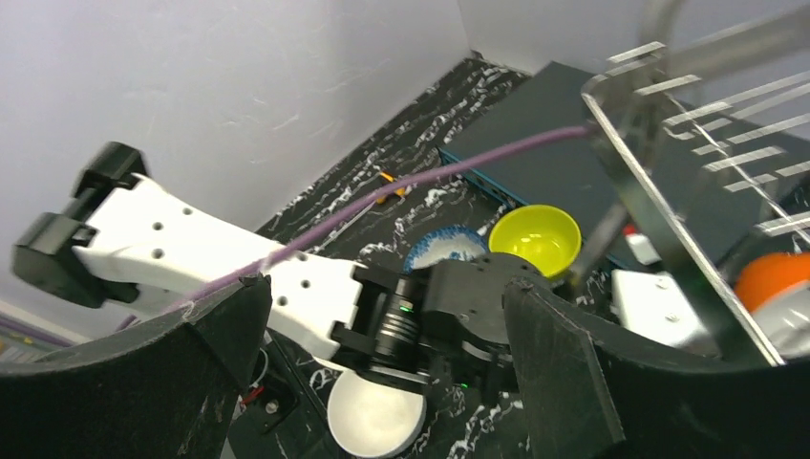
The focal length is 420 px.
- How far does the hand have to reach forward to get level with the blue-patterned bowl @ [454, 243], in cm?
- about 26.6 centimetres
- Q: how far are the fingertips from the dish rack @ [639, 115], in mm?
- about 186 millimetres
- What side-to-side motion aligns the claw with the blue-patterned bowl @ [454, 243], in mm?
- right by 77 millimetres
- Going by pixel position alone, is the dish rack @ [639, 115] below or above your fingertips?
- above
